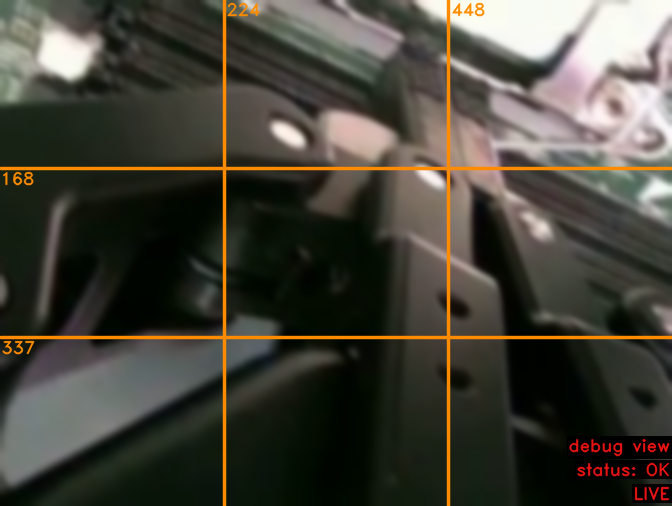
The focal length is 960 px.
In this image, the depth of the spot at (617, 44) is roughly 16.6 cm.
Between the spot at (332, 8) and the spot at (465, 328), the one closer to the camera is the spot at (465, 328).
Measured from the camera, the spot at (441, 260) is 9.9 cm away.
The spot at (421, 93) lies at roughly 14.2 cm from the camera.
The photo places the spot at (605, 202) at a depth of 19.3 cm.
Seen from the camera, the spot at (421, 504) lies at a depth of 6.8 cm.
